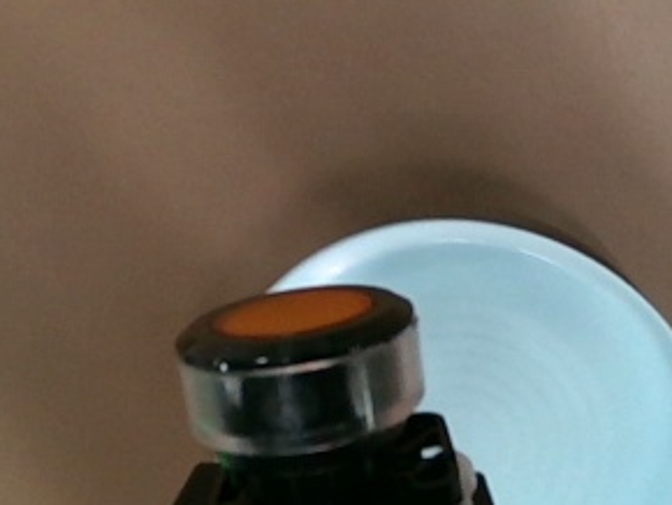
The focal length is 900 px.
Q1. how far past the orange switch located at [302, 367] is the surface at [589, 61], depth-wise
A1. Around 17 cm, I think.

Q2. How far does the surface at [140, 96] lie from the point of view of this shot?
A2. I'd say 34 cm.

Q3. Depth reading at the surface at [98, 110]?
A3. I'd say 35 cm.

